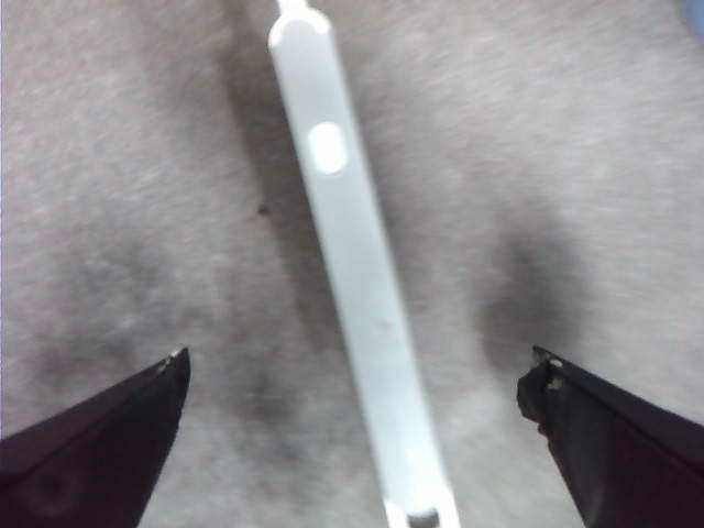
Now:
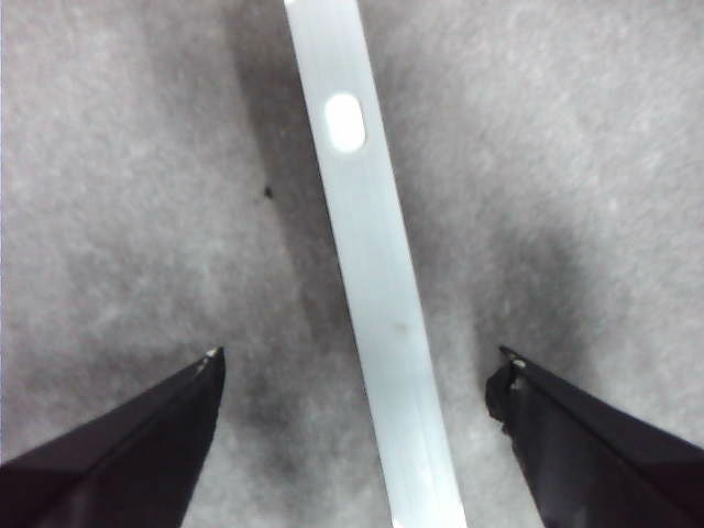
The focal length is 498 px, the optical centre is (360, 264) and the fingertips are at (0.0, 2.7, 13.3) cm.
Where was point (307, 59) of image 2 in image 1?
[291, 93]
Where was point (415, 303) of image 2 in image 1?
[398, 303]
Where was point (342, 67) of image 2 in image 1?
[323, 99]
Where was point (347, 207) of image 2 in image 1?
[330, 220]
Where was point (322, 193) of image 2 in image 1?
[308, 209]
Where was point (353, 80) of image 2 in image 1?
[333, 111]
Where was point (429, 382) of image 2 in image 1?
[414, 371]
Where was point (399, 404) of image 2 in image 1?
[388, 392]
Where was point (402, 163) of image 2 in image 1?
[381, 179]
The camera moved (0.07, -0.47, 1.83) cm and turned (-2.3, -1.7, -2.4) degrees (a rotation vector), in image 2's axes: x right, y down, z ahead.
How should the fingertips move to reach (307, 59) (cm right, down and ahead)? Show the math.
In image 1: (291, 93)
Lens distortion: small, but the point shifts too little to triangulate reliably
Depth ≈ 12.5 cm
Right of the camera = (x − centre x) × depth ÷ focal length = (307 − 360) × 12.5 ÷ 498 = -1.3 cm
Down from the camera = (y − centre y) × depth ÷ focal length = (59 − 264) × 12.5 ÷ 498 = -5.1 cm
From the fingertips = (right, down, depth) − fingertips = (-1.3, -5.1, 12.5) − (0.0, 2.7, 13.3) = (-1.3, -7.8, -0.8) cm
Between the fingers? no
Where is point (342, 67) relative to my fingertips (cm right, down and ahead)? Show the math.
In image 1: (323, 99)
Lens distortion: small
With the camera's turn undone = (323, 99) rotated by (2.3, 1.7, 2.4) degrees = (345, 76)
Parallax in y = 76 − 67 = 9 px, too small to triangulate
Depth ≈ 12.6 cm
Right of the camera = (x − centre x) × depth ÷ focal length = (342 − 360) × 12.6 ÷ 498 = -0.5 cm
Down from the camera = (y − centre y) × depth ÷ focal length = (67 − 264) × 12.6 ÷ 498 = -5.0 cm
From the fingertips = (right, down, depth) − fingertips = (-0.5, -5.0, 12.6) − (0.0, 2.7, 13.3) = (-0.5, -7.7, -0.7) cm
Between the fingers? no
